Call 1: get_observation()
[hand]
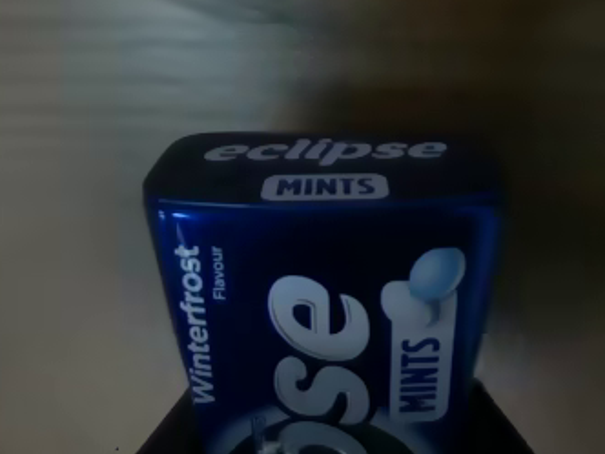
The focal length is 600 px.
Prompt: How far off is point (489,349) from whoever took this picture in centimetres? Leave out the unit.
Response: 12.4

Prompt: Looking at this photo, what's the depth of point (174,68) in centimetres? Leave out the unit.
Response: 11.1

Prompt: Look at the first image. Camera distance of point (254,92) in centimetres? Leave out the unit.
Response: 11.0

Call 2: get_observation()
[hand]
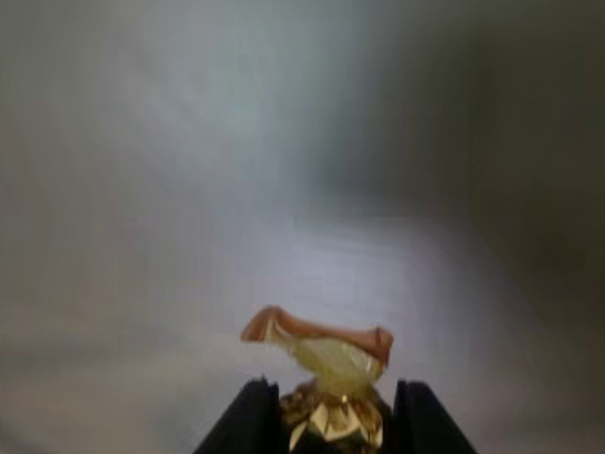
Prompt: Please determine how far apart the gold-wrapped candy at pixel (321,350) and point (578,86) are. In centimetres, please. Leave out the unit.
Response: 15.0

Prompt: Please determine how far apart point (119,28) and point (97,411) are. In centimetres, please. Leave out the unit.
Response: 14.8

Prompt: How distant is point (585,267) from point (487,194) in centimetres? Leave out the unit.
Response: 4.4

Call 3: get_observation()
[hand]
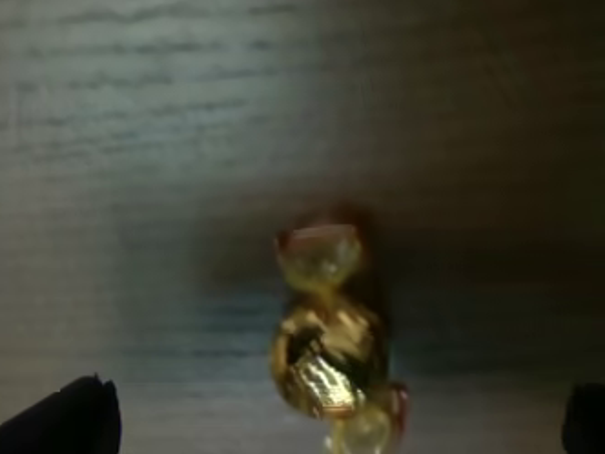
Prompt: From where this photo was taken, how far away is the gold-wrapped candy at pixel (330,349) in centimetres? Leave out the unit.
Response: 10.7

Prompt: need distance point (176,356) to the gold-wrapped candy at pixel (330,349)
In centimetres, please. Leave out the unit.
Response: 3.8

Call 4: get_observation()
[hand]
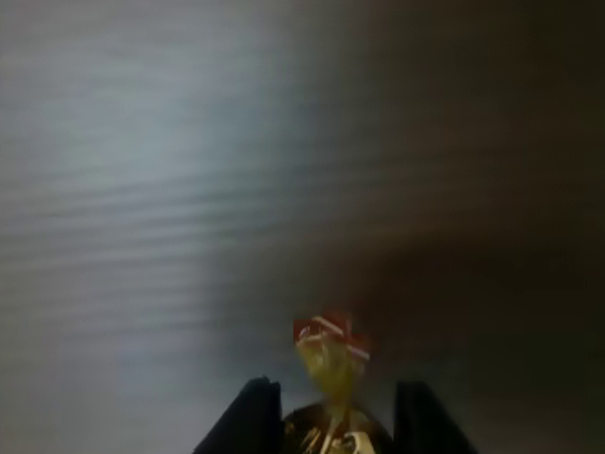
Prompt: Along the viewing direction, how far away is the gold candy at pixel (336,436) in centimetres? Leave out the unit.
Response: 8.2

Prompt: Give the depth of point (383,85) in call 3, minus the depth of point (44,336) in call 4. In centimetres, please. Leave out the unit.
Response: -2.3

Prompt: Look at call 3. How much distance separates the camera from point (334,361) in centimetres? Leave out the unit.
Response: 10.6

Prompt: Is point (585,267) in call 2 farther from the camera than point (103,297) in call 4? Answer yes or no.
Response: Yes.

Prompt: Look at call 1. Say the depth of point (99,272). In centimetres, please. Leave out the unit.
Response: 13.0

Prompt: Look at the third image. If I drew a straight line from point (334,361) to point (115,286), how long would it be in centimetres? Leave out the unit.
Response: 4.8

